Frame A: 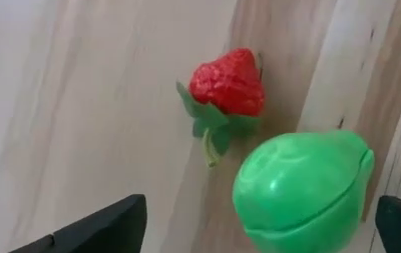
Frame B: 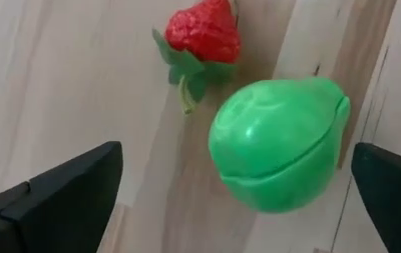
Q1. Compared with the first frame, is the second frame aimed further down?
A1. Yes

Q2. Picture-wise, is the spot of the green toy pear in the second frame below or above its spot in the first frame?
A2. Above

